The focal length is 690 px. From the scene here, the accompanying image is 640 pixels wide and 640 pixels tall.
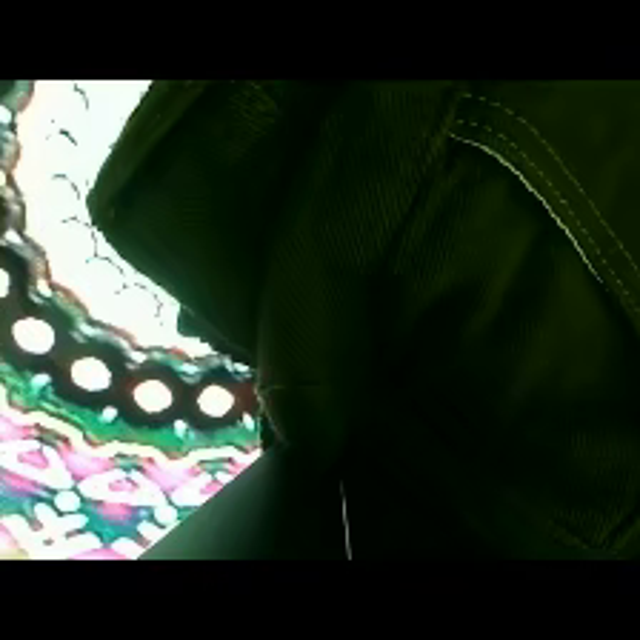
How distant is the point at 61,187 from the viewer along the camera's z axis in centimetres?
19.7
